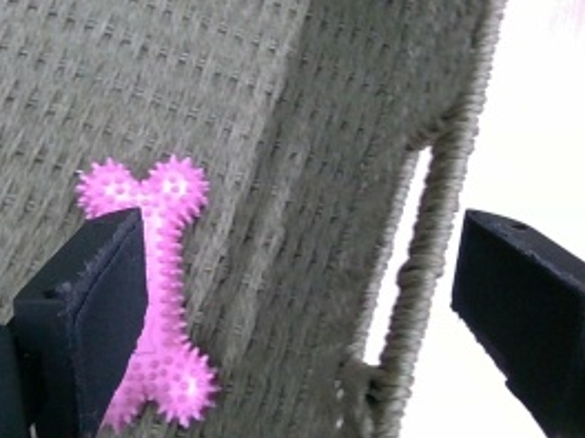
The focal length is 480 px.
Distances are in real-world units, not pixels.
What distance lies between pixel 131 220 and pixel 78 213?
0.498ft

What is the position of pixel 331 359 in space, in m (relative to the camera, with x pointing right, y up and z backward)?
(0.015, -0.057, -0.199)

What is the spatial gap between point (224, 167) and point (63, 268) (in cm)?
17.5

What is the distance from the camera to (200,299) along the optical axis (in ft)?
0.76

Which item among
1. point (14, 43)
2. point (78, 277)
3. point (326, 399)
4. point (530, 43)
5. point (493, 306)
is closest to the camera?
point (78, 277)

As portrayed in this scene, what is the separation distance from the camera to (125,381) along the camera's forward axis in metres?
0.19

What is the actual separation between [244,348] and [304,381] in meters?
0.03

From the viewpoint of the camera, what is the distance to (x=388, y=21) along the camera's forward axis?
10.76 inches

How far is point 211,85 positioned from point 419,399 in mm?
194

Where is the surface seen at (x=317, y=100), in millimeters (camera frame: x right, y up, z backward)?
(13, 64, -259)

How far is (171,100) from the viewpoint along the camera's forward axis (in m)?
0.24

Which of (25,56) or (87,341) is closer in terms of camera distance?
(87,341)

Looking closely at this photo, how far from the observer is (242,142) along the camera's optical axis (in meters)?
0.25

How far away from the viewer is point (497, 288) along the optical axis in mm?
92

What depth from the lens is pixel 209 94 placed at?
24.9 cm

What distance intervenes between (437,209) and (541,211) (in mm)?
172

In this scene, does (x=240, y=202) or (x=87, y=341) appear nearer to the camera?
(x=87, y=341)

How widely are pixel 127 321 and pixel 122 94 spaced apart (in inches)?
7.14

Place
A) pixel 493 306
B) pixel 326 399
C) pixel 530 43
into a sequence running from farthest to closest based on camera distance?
pixel 530 43 → pixel 326 399 → pixel 493 306

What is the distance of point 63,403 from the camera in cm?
6.9

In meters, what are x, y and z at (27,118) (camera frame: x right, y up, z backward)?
(-0.134, 0.051, -0.232)

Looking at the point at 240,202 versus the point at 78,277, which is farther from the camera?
the point at 240,202

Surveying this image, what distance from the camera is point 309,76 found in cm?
26.0
